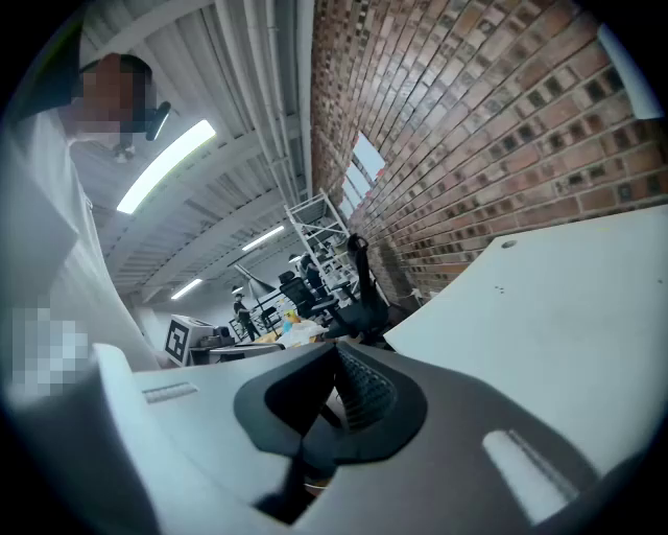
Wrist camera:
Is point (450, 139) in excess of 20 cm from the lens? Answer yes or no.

Yes

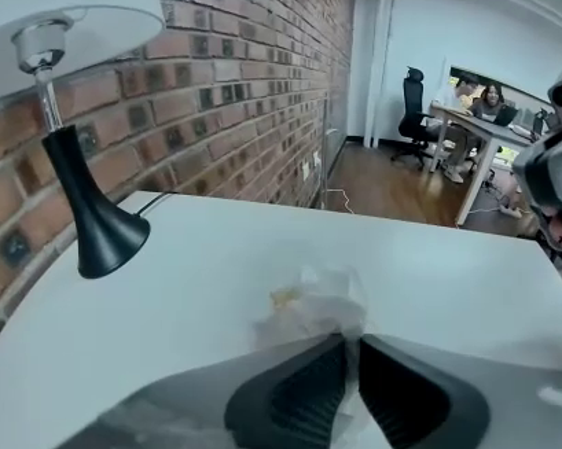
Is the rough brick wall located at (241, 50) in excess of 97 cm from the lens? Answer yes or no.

No

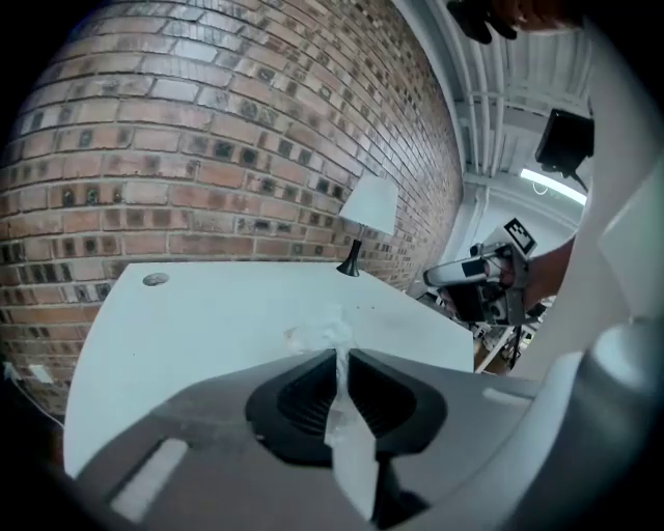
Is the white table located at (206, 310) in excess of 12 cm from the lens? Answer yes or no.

Yes

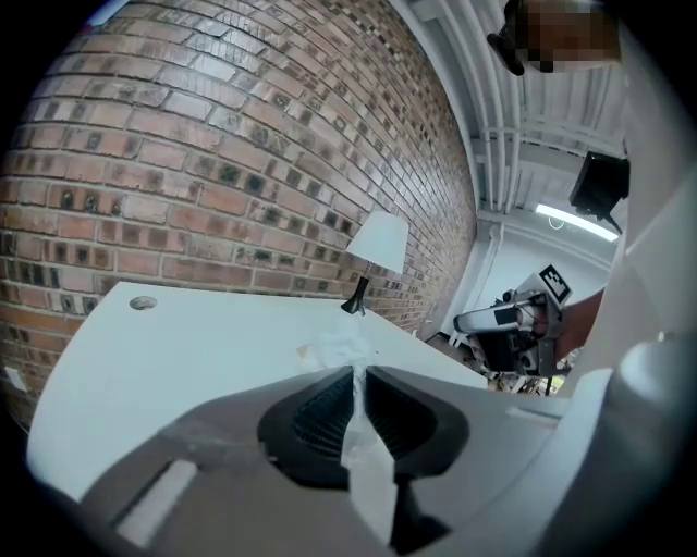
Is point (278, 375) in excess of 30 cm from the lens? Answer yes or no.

No

